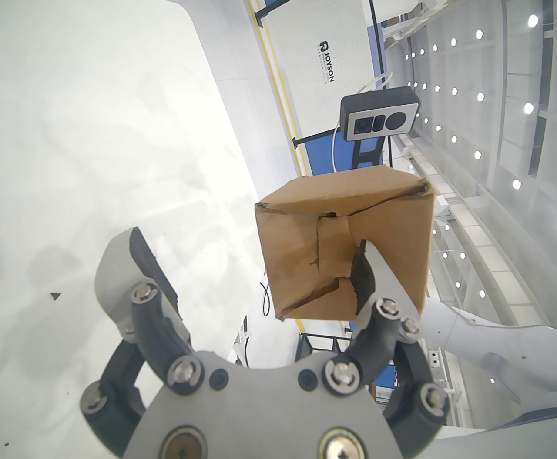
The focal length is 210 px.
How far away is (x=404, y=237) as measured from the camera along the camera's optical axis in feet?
0.35

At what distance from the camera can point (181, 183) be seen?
0.34 m

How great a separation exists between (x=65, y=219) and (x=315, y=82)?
2.96m

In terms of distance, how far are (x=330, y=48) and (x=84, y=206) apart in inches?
115.93

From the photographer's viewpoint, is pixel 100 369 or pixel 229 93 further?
pixel 229 93

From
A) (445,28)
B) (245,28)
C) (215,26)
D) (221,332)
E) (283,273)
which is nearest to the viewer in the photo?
(283,273)

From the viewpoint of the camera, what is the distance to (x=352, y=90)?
2.33 metres

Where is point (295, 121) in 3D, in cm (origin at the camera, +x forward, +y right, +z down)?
(276.2, 39.7, -150.9)

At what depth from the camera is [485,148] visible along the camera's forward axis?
14.389 ft

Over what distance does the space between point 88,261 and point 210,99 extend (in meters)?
0.38

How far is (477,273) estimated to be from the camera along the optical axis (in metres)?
4.57

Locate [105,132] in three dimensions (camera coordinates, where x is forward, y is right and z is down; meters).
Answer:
(0.237, -0.191, -0.120)

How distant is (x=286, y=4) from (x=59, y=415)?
3.29m

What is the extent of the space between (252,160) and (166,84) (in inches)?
62.49

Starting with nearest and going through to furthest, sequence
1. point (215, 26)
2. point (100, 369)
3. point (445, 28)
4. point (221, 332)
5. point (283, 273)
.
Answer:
point (283, 273)
point (100, 369)
point (221, 332)
point (215, 26)
point (445, 28)

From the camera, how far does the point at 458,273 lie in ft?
16.36

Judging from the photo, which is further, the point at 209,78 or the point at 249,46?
the point at 249,46

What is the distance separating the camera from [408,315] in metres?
0.08

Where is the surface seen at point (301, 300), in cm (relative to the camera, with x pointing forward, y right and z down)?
(14.0, 2.4, 4.5)

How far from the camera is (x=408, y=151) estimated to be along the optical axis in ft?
20.38

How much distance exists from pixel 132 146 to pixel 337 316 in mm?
309

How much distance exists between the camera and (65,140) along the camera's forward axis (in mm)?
200
